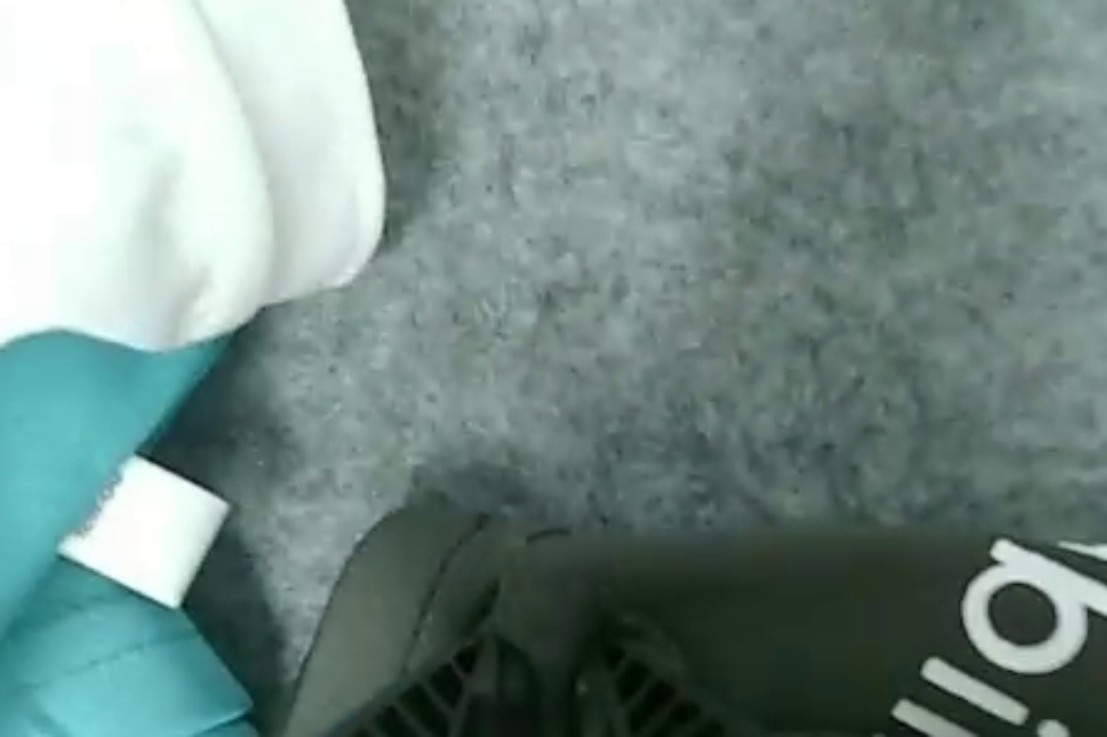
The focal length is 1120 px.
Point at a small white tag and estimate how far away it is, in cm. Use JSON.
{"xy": [150, 529], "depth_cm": 12.6}
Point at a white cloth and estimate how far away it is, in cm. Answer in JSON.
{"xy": [95, 120], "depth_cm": 10.6}
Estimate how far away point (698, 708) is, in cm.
11.4
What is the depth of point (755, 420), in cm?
14.4
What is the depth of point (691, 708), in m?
0.114
